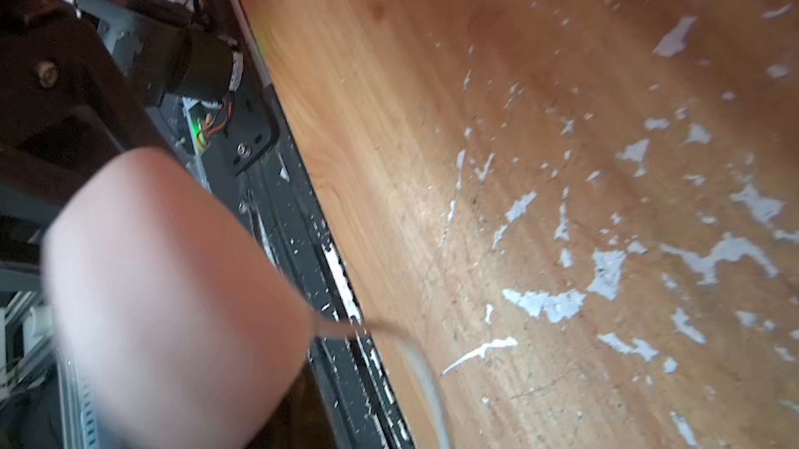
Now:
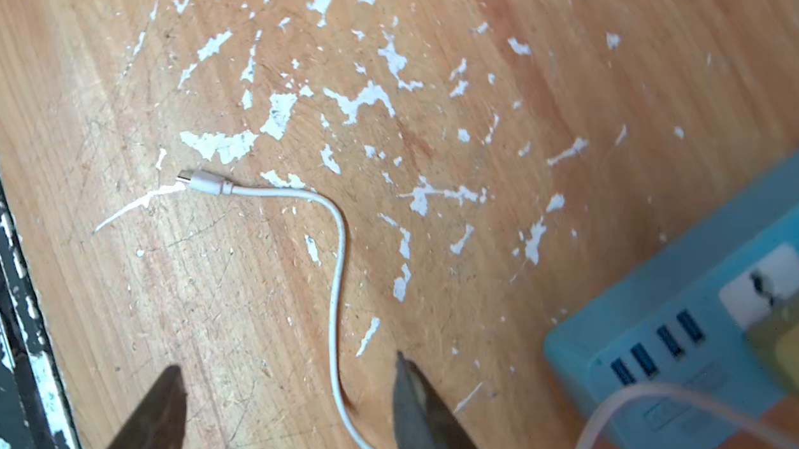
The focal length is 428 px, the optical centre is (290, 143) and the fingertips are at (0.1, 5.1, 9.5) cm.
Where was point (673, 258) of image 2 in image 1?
out of view
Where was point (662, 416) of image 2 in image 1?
out of view
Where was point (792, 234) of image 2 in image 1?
out of view
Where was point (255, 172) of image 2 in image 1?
[590, 334]
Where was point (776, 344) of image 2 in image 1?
out of view
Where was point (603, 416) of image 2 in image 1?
out of view
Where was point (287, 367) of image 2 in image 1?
out of view
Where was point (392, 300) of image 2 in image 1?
out of view
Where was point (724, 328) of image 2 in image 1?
out of view
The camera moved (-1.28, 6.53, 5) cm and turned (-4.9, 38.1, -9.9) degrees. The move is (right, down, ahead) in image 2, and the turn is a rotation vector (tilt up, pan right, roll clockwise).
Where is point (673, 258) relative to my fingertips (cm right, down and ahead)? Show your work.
Same point in image 1: out of view, so can't triangulate
Depth ≈ 18.7 cm
Right of the camera ≈ 16.8 cm
Down from the camera ≈ 4.7 cm
From the fingertips = (right, down, depth) - fingertips = (16.8, 4.7, 18.7) - (0.1, 5.1, 9.5) = (16.7, -0.4, 9.2) cm
Is that point where the fingertips would close? no
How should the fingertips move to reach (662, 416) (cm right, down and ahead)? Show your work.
Same point in image 1: out of view, so can't triangulate
Depth ≈ 16.4 cm
Right of the camera ≈ 14.3 cm
Down from the camera ≈ 9.8 cm
From the fingertips = (right, down, depth) - fingertips = (14.3, 9.8, 16.4) - (0.1, 5.1, 9.5) = (14.2, 4.7, 6.9) cm
Is that point where the fingertips would close? no
